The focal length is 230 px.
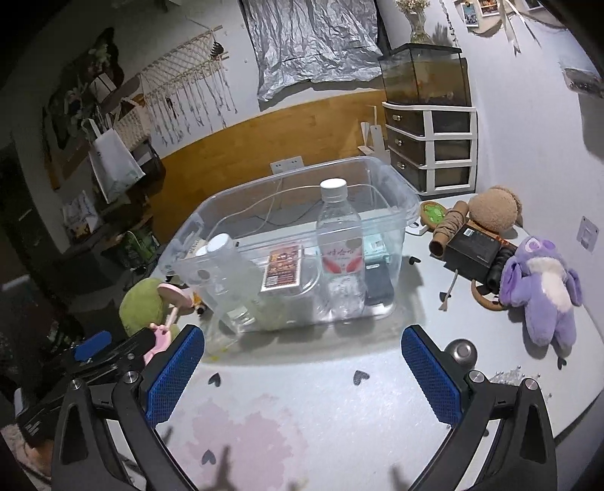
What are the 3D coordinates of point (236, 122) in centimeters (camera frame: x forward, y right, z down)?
(101.4, -35.3, -70.4)

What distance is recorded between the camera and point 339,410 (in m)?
0.278

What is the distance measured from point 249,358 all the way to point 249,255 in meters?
0.221

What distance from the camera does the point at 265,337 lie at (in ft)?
1.364

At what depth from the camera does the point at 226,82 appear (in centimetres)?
87.3

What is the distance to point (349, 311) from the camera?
1.238 feet

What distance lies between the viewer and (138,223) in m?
1.238

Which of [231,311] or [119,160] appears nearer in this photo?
[231,311]

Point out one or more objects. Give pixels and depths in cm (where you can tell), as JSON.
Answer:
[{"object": "small metal dome", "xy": [461, 350], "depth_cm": 25.0}, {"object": "black box", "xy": [474, 247], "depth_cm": 36.3}, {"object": "brown plush", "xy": [493, 208], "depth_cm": 41.3}, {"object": "purple plush", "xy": [544, 287]}, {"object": "clear plastic bin", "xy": [393, 189]}, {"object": "fish tank", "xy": [426, 77], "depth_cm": 43.4}]

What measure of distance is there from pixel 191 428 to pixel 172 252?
307mm

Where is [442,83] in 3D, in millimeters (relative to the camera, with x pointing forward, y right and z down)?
(436, 398, -507)

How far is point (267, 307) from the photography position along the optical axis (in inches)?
14.38

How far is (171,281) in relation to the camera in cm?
58.4

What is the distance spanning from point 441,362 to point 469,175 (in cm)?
79.7

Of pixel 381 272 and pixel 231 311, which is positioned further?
pixel 231 311

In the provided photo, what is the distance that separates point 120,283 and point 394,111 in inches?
71.09

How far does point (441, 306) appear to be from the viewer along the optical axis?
359 mm

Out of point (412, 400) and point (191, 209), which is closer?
point (412, 400)
